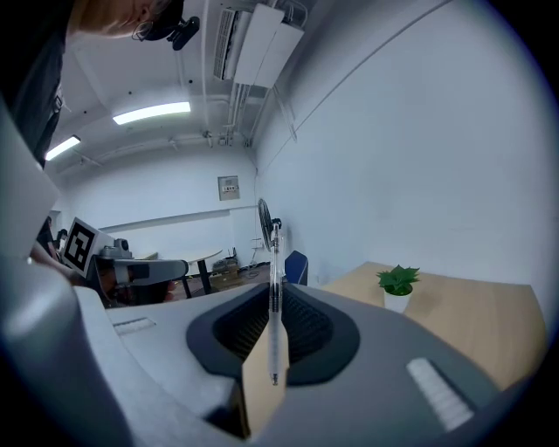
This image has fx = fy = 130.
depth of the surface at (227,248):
2841mm
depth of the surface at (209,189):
2690mm
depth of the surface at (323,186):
1157mm
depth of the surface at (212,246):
2732mm
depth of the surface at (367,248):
818mm
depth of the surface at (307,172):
1349mm
